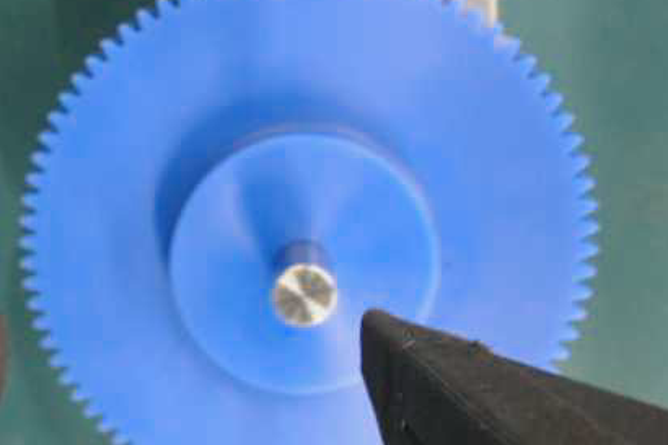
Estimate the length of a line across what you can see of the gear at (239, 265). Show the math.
Real span ≈ 12.3 cm
Endpoints: (73, 387), (524, 57)
Span in the image = √((524 − 73)² + (387 − 57)²) = 559 px
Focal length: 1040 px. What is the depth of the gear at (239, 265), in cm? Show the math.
Distance = focal length × real span / span in the image = 1040 × 12.3 / 559 = 22.9 cm
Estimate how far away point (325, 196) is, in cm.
21.4
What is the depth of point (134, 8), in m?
0.269
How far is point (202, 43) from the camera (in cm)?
21.5
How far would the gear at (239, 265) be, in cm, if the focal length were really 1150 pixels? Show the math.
Distance = focal length × real span / span in the image = 1150 × 12.3 / 559 = 25.3 cm
